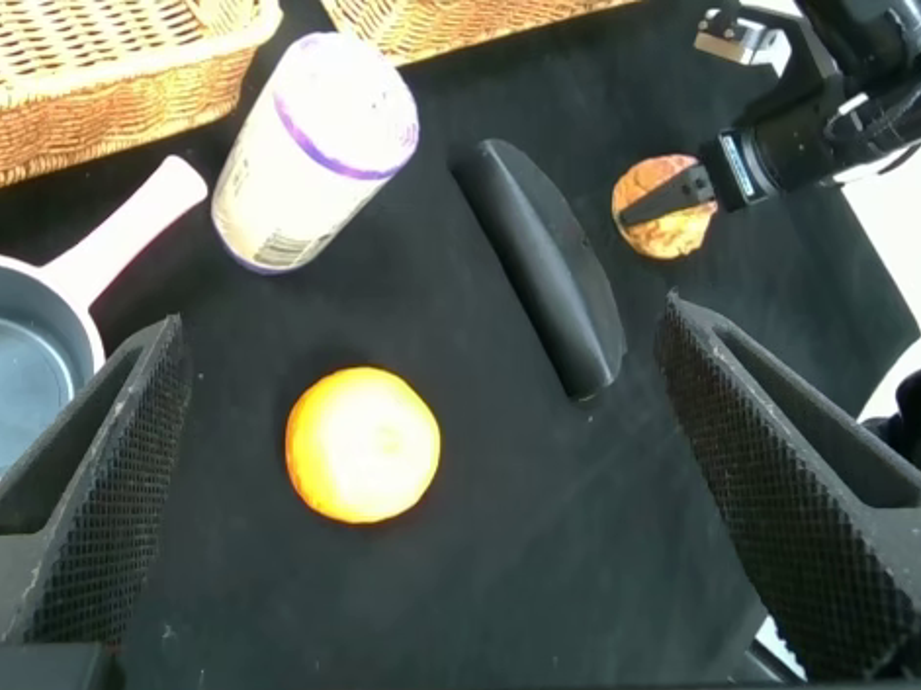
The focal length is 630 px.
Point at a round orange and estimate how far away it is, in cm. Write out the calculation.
Position in the image: (366, 448)
Edges: (362, 366), (362, 524)
Size in pixels = 524 - 366 = 158 px
Real size ≈ 7.3 cm
Depth = focal length · real size / size in pixels = 630 · 7.3 / 158 = 29.1 cm
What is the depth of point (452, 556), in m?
0.338
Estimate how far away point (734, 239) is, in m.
0.551
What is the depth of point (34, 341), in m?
0.272
